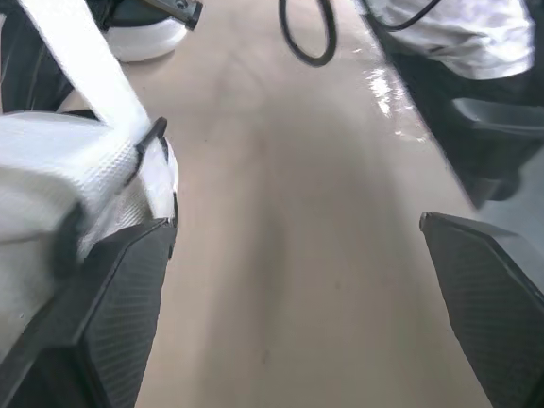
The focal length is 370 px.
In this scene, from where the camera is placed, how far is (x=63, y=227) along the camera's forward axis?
7.7cm

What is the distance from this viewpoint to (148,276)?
0.266ft

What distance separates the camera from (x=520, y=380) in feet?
0.21

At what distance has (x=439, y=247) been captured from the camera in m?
0.09

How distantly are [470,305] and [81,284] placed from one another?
76mm

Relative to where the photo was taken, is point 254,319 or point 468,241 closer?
point 468,241

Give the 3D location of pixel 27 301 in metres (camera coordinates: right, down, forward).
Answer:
(-0.050, 0.020, 0.073)

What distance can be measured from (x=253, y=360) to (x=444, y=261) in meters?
0.09

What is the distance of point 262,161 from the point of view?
9.22 inches

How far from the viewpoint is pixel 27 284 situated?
0.241 ft

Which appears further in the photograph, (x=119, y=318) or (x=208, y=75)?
(x=208, y=75)

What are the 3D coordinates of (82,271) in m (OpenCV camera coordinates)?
(-0.034, 0.012, 0.065)

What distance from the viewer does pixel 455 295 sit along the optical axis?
8.4 cm

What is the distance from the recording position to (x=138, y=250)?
7.5cm

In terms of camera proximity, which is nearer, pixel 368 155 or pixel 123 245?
pixel 123 245

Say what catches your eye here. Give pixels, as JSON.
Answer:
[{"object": "white strap", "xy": [103, 80]}]

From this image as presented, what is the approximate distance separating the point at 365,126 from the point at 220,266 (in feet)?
0.55

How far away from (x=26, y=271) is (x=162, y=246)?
1.13 inches
